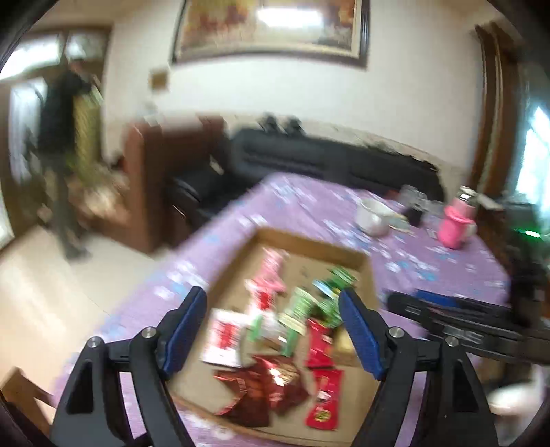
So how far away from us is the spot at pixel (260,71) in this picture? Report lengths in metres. 1.422 m.
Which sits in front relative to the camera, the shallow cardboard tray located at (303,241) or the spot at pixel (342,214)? The shallow cardboard tray located at (303,241).
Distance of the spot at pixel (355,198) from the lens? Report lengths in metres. 0.654 m.
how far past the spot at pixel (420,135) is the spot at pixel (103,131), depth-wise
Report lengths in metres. 0.702 m.
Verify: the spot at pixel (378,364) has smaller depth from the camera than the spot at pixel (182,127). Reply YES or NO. YES.
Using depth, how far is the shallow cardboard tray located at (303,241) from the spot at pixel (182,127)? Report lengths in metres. 1.245 m.
